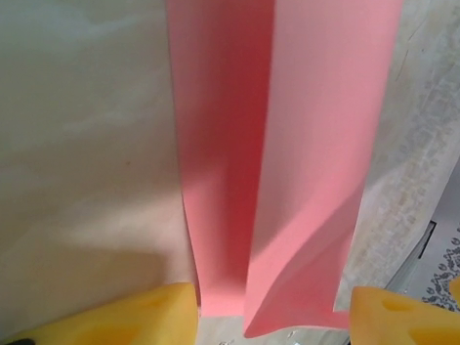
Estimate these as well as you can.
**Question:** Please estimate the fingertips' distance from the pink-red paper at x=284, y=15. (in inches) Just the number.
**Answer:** 2.7

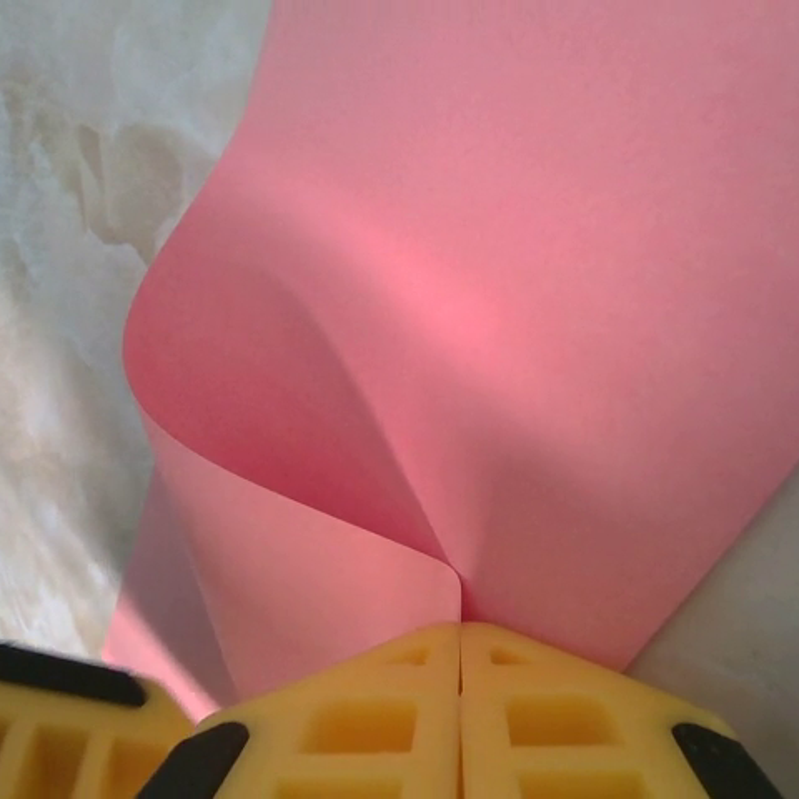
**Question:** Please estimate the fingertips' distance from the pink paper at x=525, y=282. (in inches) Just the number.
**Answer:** 2.1

